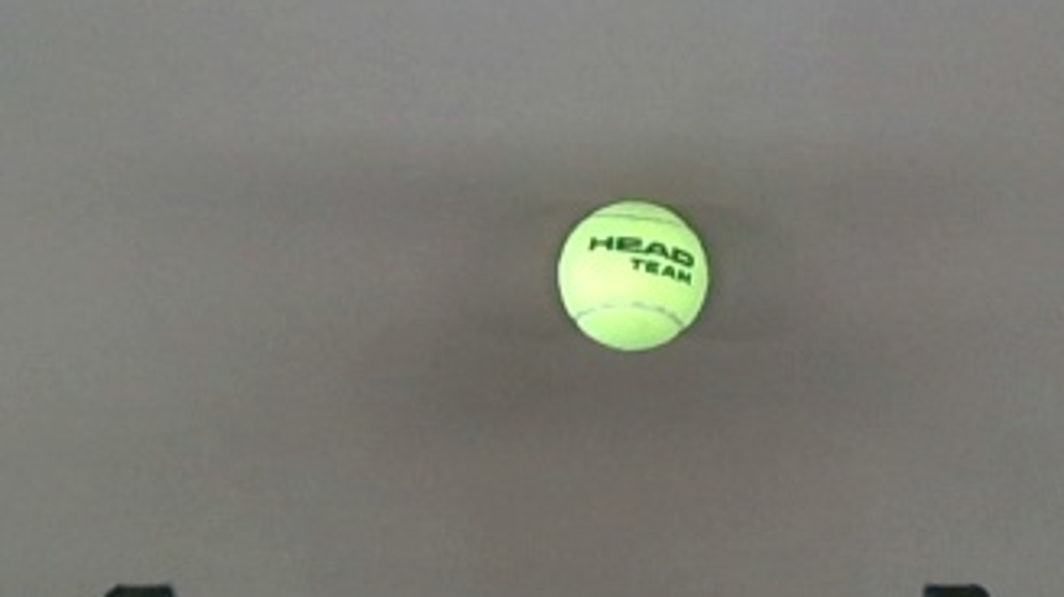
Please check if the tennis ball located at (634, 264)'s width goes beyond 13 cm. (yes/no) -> no
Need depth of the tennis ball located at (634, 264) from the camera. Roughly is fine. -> 21 in
